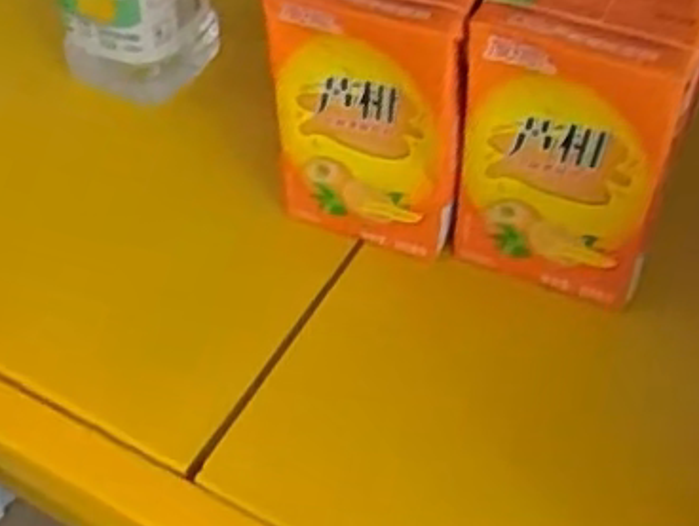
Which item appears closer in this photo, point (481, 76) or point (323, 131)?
point (481, 76)

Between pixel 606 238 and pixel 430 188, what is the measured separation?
62 millimetres

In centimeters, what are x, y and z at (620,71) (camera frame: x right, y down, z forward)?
(7.7, -5.5, 31.4)

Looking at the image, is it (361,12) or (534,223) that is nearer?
(361,12)

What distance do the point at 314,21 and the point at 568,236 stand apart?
0.112 metres

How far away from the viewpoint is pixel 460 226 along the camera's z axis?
395 mm

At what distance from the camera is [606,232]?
36.3cm

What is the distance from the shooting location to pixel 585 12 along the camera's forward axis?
323mm

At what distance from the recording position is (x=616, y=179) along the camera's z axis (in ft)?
1.127

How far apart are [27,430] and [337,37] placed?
6.83 inches

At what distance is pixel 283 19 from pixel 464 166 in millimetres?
79

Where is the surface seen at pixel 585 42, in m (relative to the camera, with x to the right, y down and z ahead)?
(0.068, -0.063, 0.316)

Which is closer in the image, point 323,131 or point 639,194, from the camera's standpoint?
point 639,194

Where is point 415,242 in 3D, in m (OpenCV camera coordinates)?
(0.024, -0.008, 0.400)

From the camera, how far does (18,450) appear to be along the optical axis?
365 millimetres

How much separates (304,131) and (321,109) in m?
0.015

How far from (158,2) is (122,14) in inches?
0.62

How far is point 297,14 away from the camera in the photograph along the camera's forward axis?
0.349 meters

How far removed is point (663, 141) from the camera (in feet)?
1.072

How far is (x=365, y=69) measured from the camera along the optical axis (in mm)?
354

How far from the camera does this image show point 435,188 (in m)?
0.381
